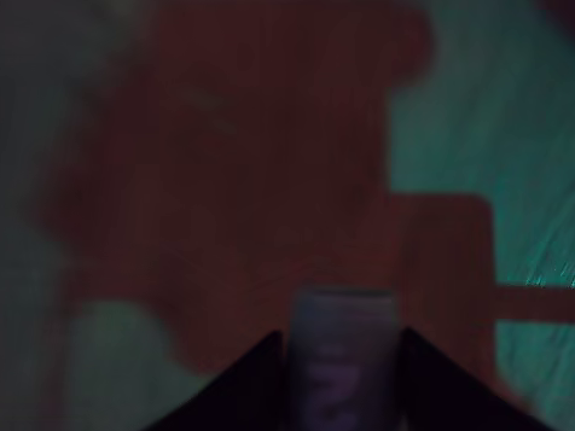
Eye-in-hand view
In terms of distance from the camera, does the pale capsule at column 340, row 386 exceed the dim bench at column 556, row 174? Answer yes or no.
no
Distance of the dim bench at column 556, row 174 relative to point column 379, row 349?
8.6 cm
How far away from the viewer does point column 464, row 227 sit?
17.4 cm
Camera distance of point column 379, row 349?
12.3 cm
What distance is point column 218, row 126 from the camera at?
19.2 cm
